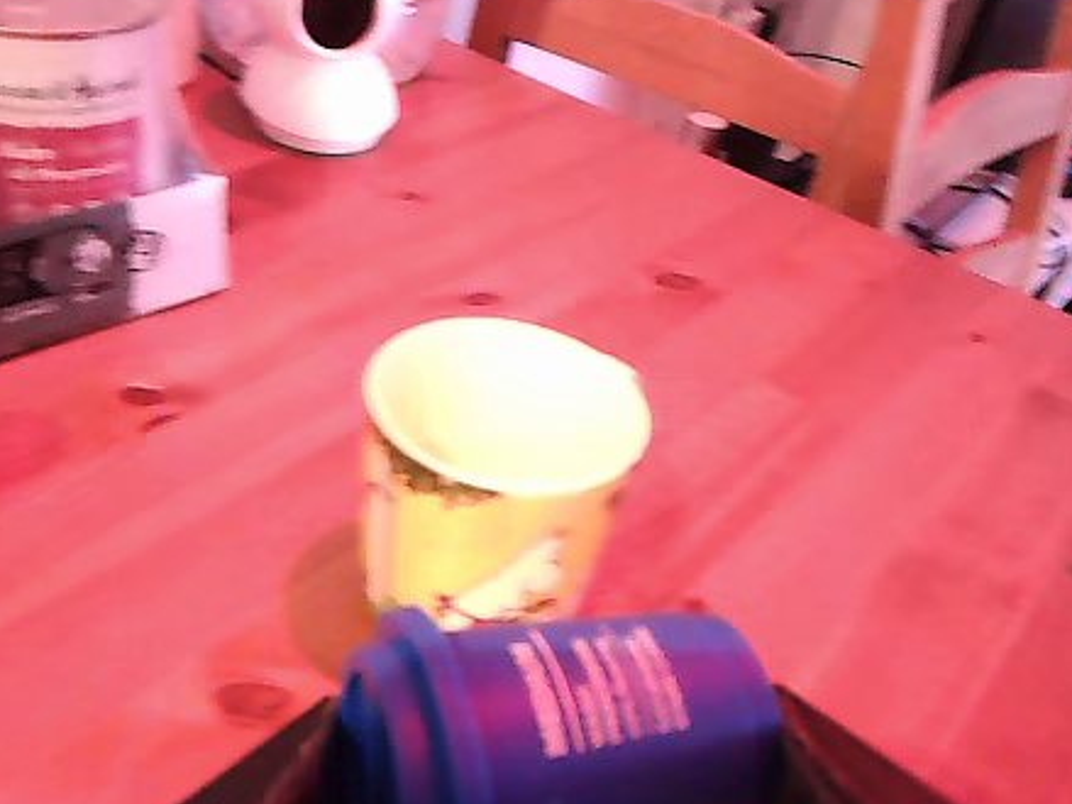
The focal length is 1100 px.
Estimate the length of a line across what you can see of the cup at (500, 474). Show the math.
True span ≈ 7.3 cm
Edge pixels: (365, 474), (626, 474)
Span in pixels = 626 - 365 = 261 px
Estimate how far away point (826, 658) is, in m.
0.367
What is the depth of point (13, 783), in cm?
28.6
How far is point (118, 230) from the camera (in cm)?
41.8
